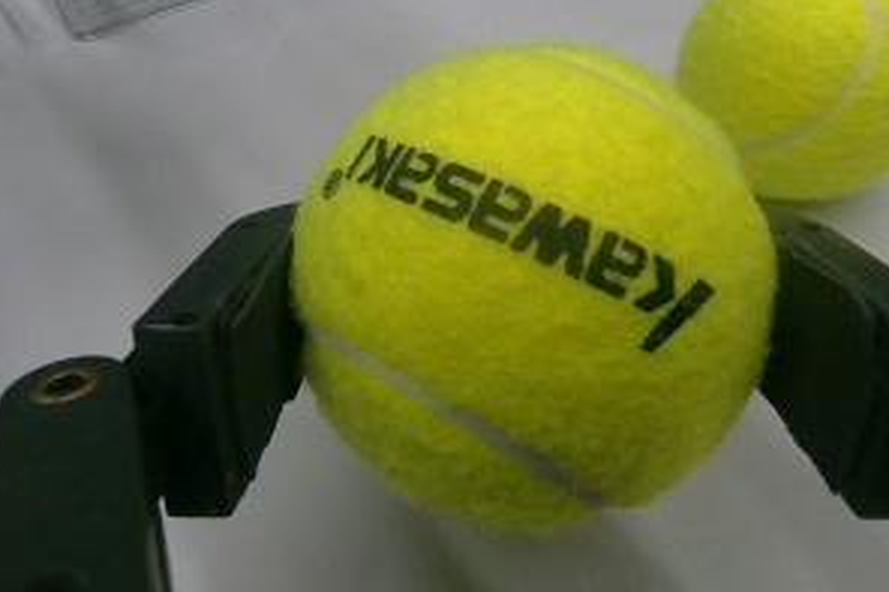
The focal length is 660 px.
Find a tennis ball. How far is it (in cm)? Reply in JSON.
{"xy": [533, 253], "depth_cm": 5.7}
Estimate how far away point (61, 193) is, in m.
0.196
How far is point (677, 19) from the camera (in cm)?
26.2
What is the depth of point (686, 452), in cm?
6.5
